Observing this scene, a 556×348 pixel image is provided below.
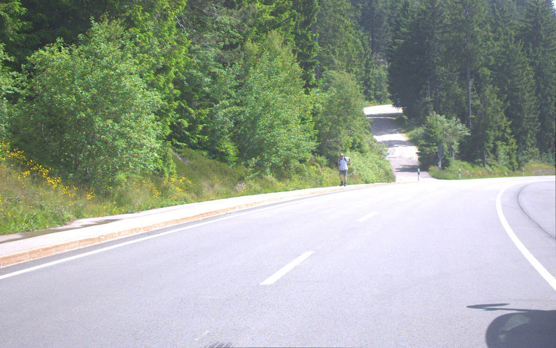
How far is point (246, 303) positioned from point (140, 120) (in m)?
16.5

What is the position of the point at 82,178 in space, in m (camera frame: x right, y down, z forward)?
(-5.12, 0.20, 26.23)

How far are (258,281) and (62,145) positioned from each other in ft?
51.6

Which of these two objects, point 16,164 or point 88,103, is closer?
point 16,164

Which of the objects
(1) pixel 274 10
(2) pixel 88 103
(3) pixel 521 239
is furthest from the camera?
(1) pixel 274 10

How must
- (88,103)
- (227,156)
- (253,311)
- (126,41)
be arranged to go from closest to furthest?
(253,311) < (88,103) < (126,41) < (227,156)

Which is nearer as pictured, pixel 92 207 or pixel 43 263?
pixel 43 263

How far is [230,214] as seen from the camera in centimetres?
2580

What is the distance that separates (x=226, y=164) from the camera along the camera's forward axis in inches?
1672

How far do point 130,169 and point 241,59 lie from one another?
1953 centimetres

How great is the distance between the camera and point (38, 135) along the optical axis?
2665cm

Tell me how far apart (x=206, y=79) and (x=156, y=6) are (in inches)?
387

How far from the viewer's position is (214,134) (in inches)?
1731

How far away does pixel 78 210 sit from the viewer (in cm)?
2333

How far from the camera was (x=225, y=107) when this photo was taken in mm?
44182

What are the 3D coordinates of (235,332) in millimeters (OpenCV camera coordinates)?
(-353, 1389, 8595)

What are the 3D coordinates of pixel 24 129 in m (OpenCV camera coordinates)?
(-6.66, -1.07, 26.24)

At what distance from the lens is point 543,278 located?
42.0ft

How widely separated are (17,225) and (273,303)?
10711mm

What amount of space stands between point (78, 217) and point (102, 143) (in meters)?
4.74

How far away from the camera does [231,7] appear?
153 ft

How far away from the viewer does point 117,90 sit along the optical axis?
90.9 ft

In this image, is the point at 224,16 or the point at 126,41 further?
the point at 224,16
